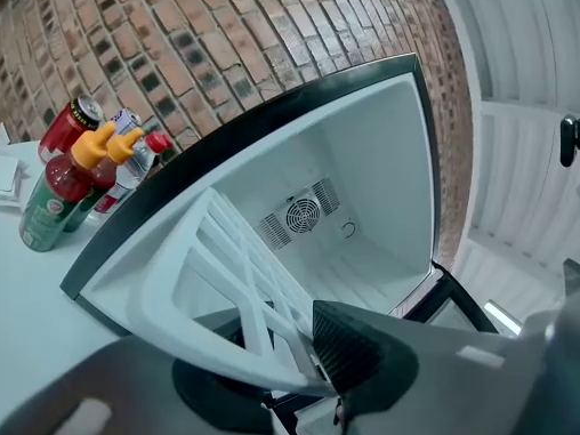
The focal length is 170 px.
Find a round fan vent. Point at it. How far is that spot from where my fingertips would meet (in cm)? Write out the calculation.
Where the fingertips would meet: pixel (300, 301), depth ≈ 11.0 cm
Round fan vent: pixel (304, 215), depth ≈ 38.1 cm
Forward = object depth - fingertip depth = 38.1 - 11.0 = 27.1 cm
Right of the fingertips ≈ 2.7 cm
Down from the fingertips ≈ -7.0 cm
Total distance = sqrt(forward^2 + right^2 + down^2) = sqrt(27.1^2 + 2.7^2 + (-7.0)^2) = 28.1 cm
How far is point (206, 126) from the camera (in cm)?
36.3
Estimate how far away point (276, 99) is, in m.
0.107
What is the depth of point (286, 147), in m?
0.318
